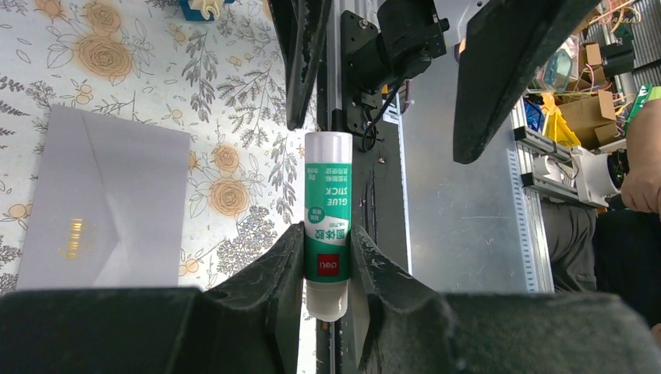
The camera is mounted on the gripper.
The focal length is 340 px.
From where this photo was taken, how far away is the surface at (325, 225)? 13.0 cm
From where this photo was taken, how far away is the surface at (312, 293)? 13.6 cm
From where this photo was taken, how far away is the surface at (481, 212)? 62.1 cm
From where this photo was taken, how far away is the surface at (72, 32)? 29.7 cm
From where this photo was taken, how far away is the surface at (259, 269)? 9.2 cm
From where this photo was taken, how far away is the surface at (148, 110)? 32.1 cm
